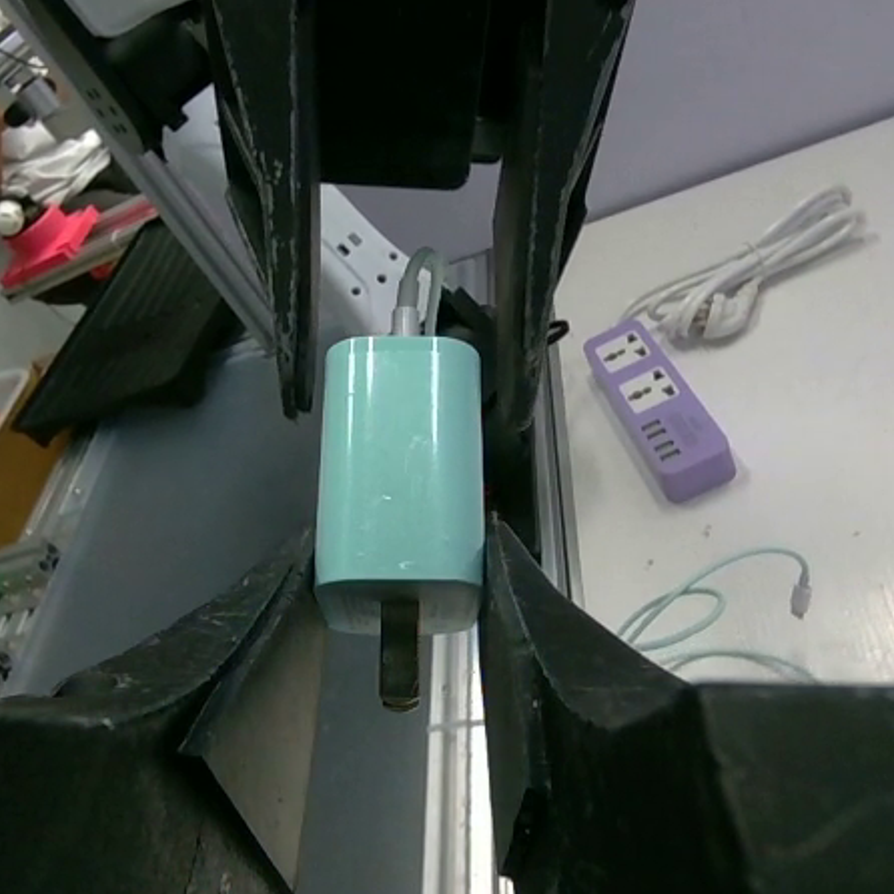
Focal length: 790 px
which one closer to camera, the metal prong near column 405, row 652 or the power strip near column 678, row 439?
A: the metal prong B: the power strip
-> A
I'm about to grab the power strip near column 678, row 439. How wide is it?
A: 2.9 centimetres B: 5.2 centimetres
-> B
